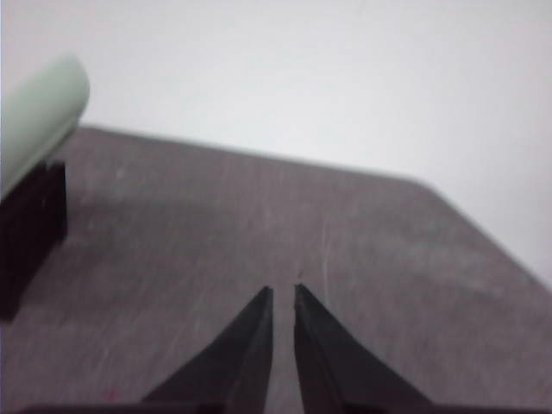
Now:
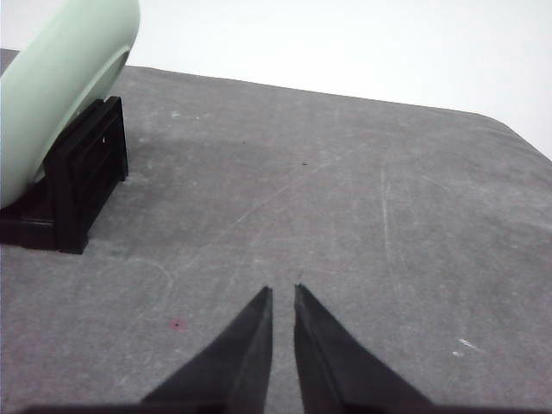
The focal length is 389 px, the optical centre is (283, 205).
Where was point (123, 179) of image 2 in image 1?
[62, 242]
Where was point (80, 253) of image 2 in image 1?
[11, 320]
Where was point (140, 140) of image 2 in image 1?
[81, 200]
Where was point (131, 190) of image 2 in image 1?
[69, 252]
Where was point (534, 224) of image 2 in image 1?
[459, 281]
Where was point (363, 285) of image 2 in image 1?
hidden
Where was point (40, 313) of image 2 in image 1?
out of view
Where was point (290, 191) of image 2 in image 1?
[234, 252]
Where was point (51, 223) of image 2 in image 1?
out of view
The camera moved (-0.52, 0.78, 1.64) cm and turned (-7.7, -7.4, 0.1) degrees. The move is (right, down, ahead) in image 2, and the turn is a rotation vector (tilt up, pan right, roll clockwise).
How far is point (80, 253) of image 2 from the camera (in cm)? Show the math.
In image 1: (11, 320)
Lens distortion: small
Corrected for the turn = (11, 320) rotated by (7.7, 7.4, -0.1) degrees = (86, 259)
Parallax in x = 86 - 80 = 6 px, too small to triangulate
Estimated depth ≈ 28.6 cm
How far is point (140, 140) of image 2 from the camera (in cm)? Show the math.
In image 1: (81, 200)
Lens distortion: small
Corrected for the turn = (81, 200) rotated by (7.7, 7.4, -0.1) degrees = (139, 149)
Parallax in y = 149 - 140 = 9 px, too small to triangulate
Estimated depth ≈ 44.8 cm
